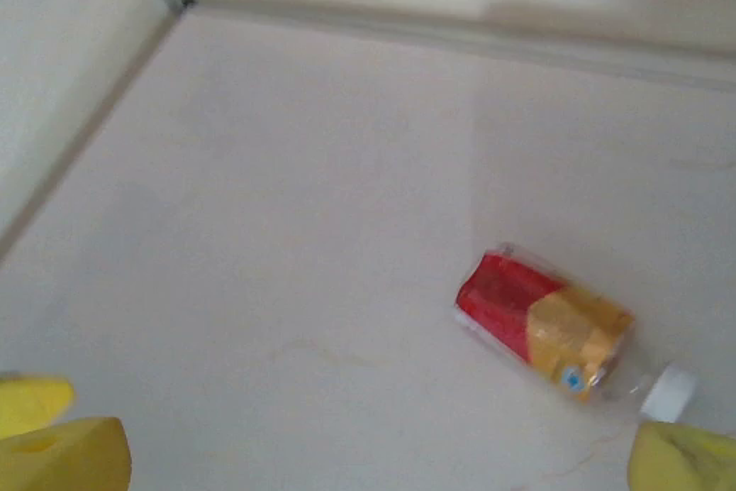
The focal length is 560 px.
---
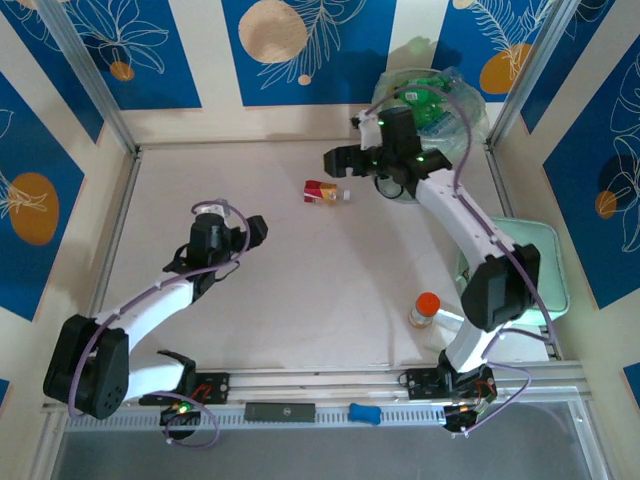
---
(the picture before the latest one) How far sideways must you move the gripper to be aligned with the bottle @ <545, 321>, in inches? 3.6 inches to the right, more or less.
